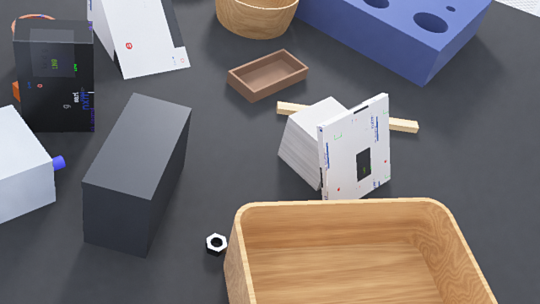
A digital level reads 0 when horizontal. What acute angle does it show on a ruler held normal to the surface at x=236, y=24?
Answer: 10°.
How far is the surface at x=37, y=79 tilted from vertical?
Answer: 0°.
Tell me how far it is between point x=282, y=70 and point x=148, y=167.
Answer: 28.6 cm.
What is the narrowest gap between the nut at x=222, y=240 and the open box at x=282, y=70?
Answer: 19.0 cm.
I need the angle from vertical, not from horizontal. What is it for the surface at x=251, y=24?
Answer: 8°.
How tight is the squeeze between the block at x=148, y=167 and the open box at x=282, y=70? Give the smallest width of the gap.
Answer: 12.5 cm.
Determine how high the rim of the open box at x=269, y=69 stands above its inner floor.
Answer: 1.2 cm.
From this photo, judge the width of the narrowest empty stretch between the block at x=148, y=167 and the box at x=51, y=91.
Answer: 4.2 cm.
